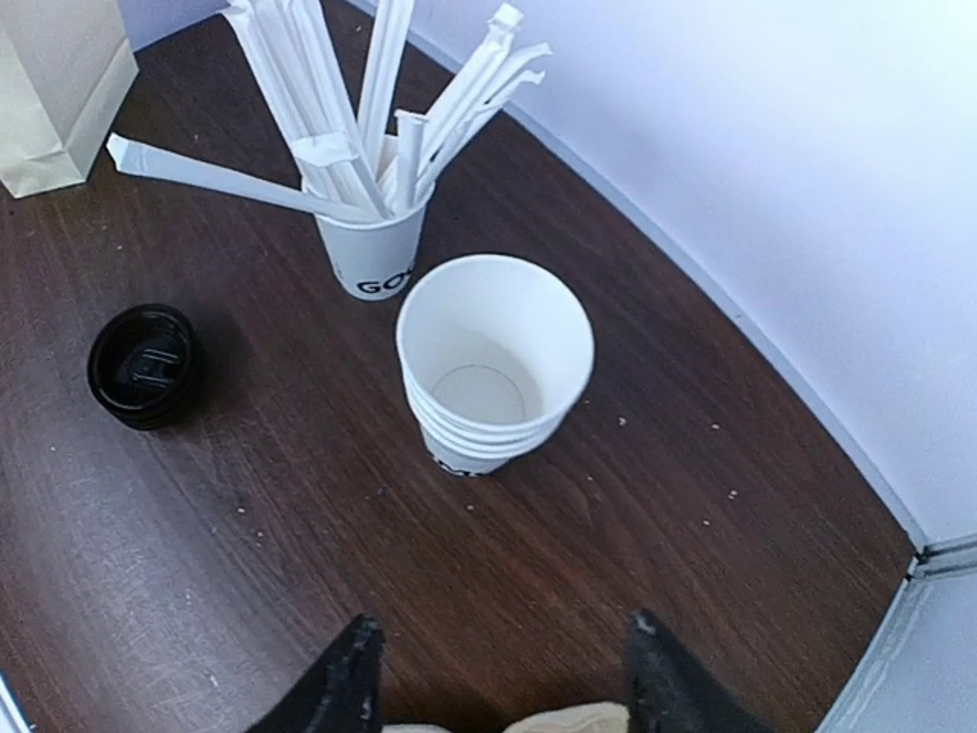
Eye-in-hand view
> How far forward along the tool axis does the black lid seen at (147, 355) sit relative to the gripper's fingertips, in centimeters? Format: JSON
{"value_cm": 23.7}
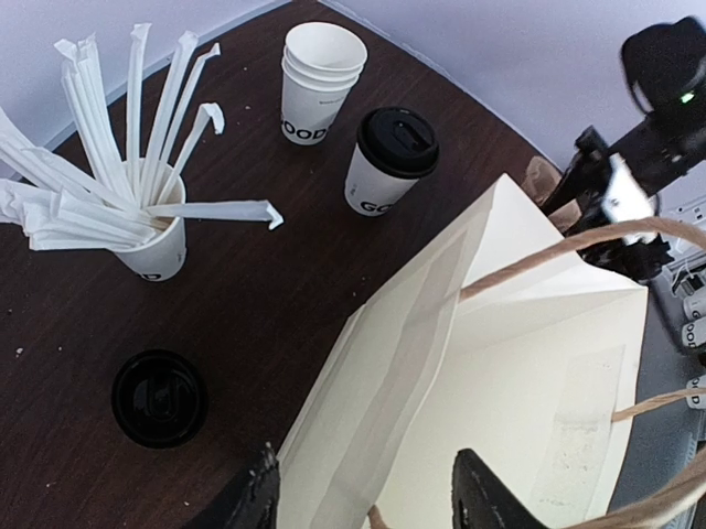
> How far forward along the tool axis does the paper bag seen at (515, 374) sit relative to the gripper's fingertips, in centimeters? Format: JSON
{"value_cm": 10.3}
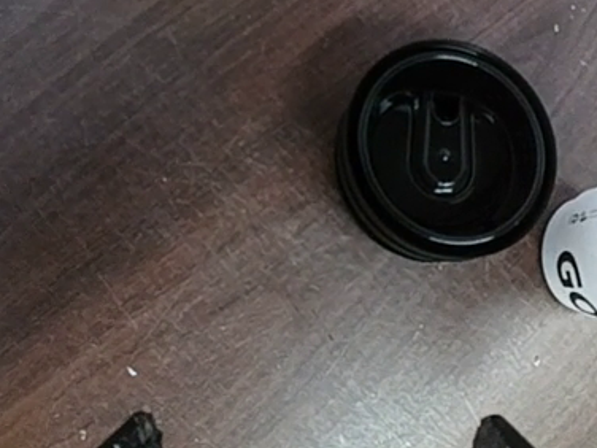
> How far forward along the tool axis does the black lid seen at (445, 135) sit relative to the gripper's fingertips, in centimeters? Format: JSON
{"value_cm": 14.3}
